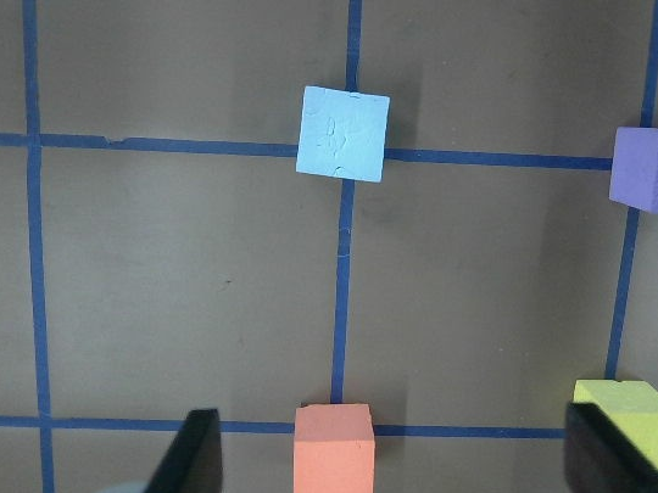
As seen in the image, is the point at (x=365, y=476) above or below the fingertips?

below

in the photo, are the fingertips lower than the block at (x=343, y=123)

yes

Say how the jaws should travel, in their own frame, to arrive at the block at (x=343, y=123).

0.6 in to the left, 3.7 in up, 9.5 in forward

